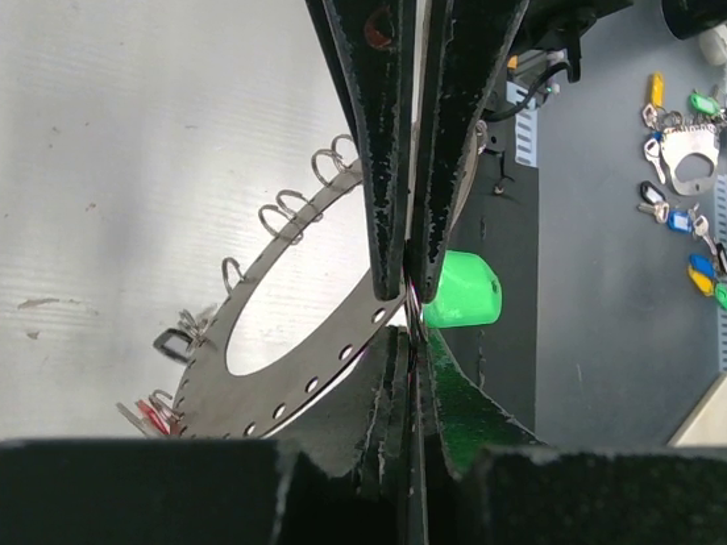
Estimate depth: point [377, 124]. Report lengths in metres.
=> 0.094 m.
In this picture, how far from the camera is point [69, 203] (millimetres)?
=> 315 mm.
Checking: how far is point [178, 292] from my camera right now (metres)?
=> 0.339 m.
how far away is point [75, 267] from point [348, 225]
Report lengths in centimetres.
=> 16.8 cm.
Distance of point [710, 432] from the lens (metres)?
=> 0.612 m.
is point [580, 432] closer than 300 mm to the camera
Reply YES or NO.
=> NO.
